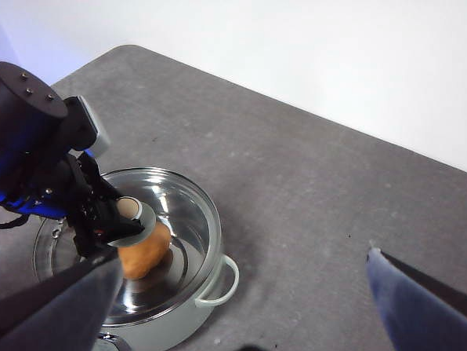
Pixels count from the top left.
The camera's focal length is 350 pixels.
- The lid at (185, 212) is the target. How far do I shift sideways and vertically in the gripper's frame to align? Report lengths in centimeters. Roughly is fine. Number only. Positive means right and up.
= -9, -16
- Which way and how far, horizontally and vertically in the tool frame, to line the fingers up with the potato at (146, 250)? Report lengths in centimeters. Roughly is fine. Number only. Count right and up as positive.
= -14, -19
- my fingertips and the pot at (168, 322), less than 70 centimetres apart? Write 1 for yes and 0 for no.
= 1
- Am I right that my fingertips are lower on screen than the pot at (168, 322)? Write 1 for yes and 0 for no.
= 0
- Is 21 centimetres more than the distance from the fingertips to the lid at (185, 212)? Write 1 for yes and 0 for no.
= 0
